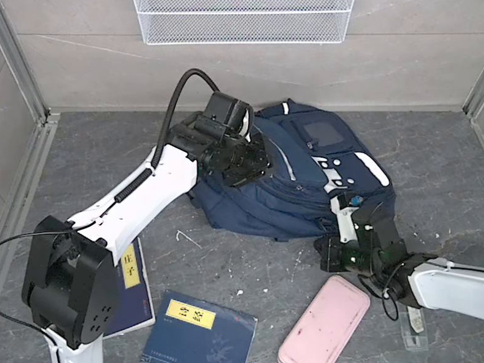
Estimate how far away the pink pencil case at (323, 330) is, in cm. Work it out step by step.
Physical size ≈ 9.6 cm
Opposite edges: (300, 316), (346, 345)
Apparent size = sqrt((346 - 300)^2 + (345 - 316)^2) = 54 px
Focal length ≈ 450 px
Depth = focal length * physical size / apparent size = 450 * 9.6 / 54 = 80.0 cm
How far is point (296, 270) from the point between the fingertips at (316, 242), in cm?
7.1
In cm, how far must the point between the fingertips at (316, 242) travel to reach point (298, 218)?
8.6
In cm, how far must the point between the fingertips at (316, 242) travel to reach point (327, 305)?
12.7
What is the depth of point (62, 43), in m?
1.103
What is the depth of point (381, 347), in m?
0.842
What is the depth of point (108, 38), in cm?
109.3
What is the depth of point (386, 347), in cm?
84.1
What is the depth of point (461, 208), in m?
1.040
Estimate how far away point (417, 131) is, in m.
1.192
